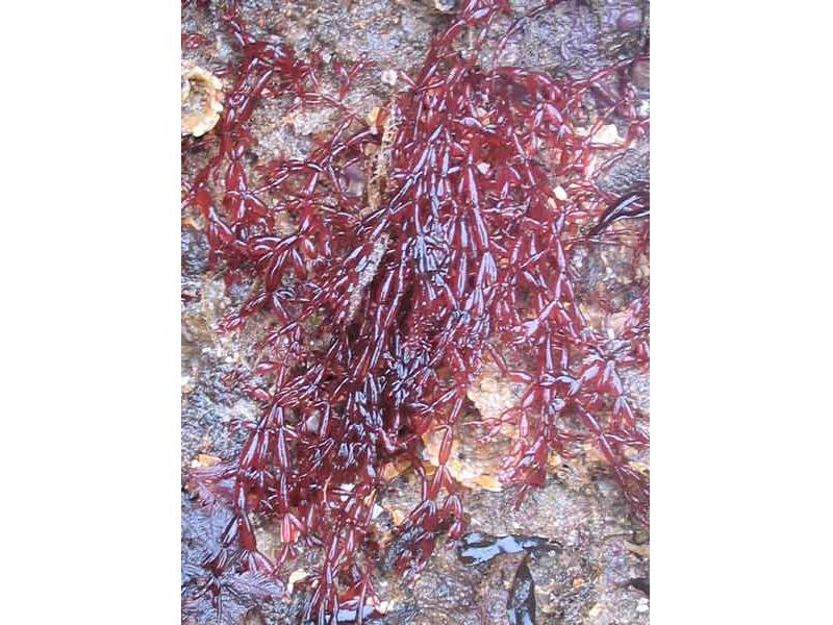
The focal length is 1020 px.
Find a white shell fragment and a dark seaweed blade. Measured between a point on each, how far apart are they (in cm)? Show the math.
White shell fragment: at (200, 100), depth ≈ 24.2 cm
Dark seaweed blade: at (499, 546), depth ≈ 23.9 cm
Gap in the image plane ≈ 12.6 cm
Depth gap = 24.2 - 23.9 = 0.3 cm
Total distance = √(gap in the image plane² + depth gap²) = √(12.6² + 0.3²) = 12.6 cm
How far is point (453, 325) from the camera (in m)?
0.237
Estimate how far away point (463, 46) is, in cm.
23.8
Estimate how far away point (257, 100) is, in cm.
24.2
